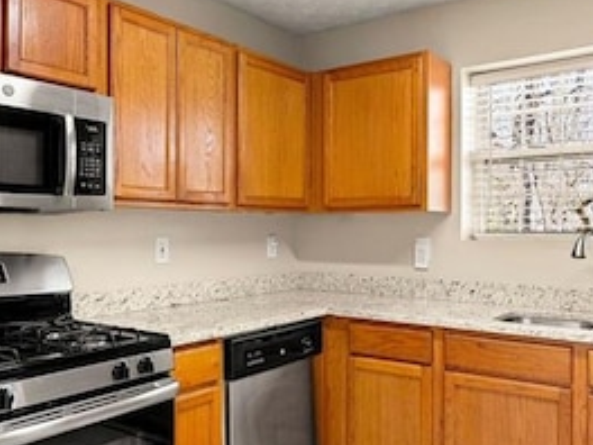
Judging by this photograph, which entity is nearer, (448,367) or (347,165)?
(448,367)

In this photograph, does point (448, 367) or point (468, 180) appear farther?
point (468, 180)

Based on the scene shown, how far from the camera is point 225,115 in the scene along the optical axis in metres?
2.98

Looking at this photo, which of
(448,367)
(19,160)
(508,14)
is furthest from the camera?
(508,14)

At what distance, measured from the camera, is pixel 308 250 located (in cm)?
389

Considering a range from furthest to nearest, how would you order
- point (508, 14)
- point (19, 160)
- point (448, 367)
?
point (508, 14) > point (448, 367) > point (19, 160)

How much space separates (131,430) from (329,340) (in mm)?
1226

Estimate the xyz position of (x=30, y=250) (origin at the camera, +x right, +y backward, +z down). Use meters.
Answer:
(-1.07, -2.51, 0.12)

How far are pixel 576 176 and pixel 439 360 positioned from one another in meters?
1.16

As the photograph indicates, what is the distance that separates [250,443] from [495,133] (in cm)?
199

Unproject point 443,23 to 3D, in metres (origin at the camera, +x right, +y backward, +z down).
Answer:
(0.80, -3.36, -1.07)

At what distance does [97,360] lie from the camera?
1.92 meters

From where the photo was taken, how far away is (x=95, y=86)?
2.39m

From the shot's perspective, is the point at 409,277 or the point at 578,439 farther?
the point at 409,277

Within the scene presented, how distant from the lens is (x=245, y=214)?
354cm

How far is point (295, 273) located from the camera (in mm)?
3893

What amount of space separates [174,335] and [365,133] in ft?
5.11

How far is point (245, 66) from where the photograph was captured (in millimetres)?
3084

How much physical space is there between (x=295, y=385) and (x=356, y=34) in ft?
6.92

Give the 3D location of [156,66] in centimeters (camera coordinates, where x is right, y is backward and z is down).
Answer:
(-59, -264, -66)

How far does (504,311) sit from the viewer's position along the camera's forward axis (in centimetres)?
302

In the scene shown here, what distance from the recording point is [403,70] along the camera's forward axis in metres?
3.16

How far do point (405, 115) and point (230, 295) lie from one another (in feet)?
4.35
